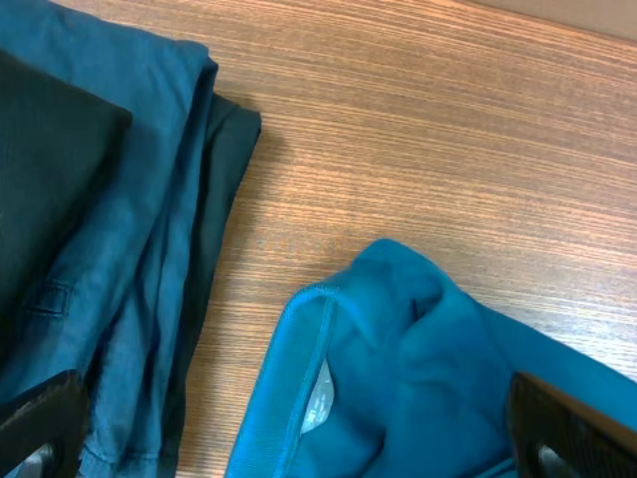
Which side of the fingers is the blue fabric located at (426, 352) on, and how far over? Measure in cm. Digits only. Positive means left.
-7.9

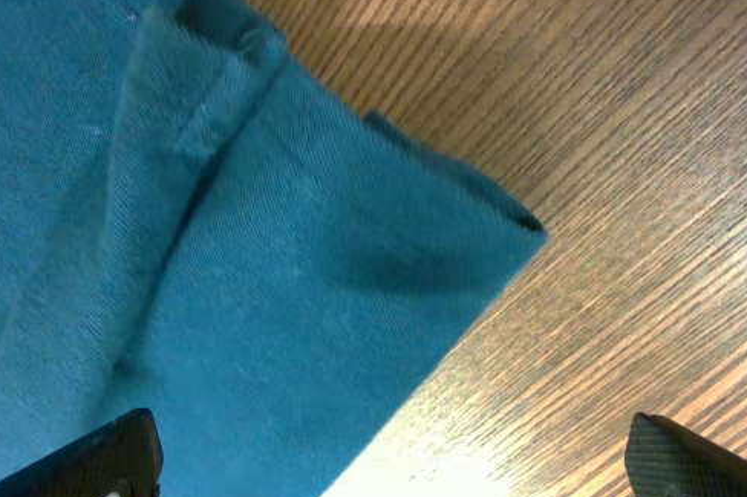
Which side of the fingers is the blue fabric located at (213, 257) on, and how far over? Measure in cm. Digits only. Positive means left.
+5.8

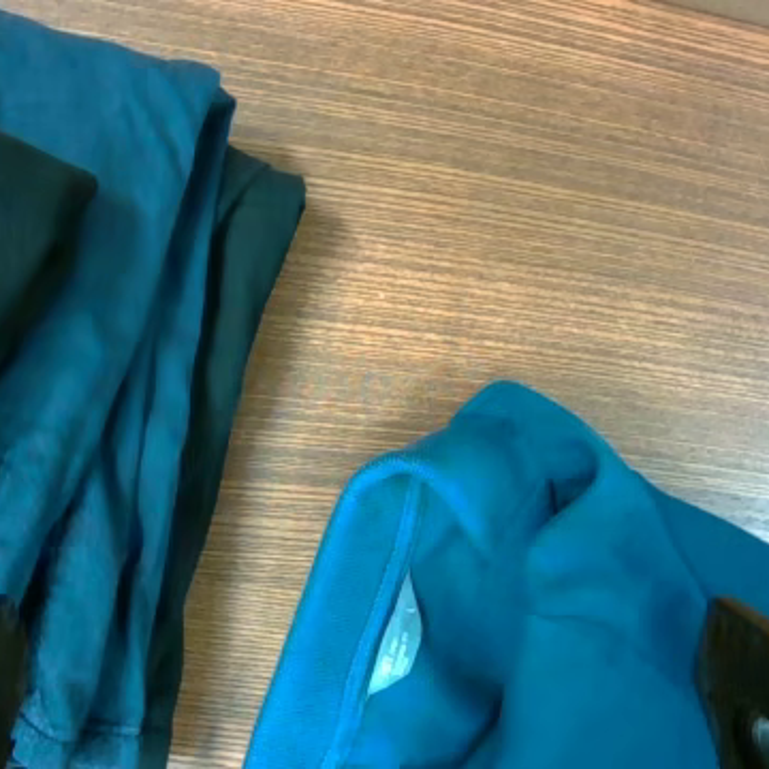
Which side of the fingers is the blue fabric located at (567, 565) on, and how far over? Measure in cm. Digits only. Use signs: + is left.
-7.4

